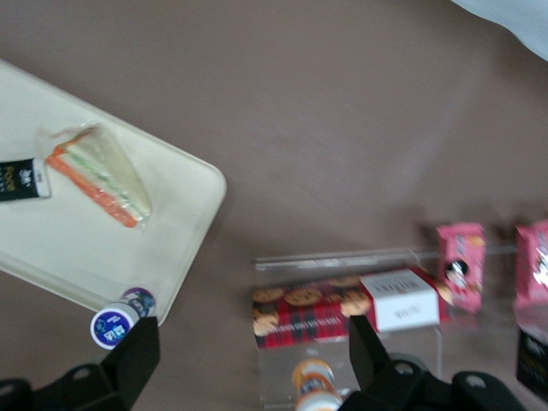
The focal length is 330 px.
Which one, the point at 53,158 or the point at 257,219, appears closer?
the point at 53,158

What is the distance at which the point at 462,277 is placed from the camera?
17.00 inches

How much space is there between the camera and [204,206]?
1.571 ft

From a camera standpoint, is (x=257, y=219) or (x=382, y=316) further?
(x=257, y=219)

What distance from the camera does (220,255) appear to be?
0.489 metres

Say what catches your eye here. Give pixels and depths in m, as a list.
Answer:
- tray (51, 248): 0.477 m
- sandwich (100, 175): 0.396 m

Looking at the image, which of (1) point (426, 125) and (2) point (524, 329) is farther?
(1) point (426, 125)

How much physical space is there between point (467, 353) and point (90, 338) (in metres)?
0.581

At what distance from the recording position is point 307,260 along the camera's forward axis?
0.493 metres

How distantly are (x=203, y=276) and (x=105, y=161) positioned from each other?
0.681ft

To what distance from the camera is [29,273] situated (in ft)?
1.570

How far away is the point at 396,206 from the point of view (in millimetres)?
491

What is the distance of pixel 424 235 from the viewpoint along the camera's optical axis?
0.496m

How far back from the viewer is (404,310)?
1.266 feet

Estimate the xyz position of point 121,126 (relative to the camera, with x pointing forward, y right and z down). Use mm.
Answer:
(465, -222, -113)

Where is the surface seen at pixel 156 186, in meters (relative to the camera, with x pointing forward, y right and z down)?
(0.475, -0.175, -0.029)

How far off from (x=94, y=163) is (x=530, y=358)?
22.62 inches

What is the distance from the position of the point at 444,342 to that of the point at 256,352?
29.4 centimetres
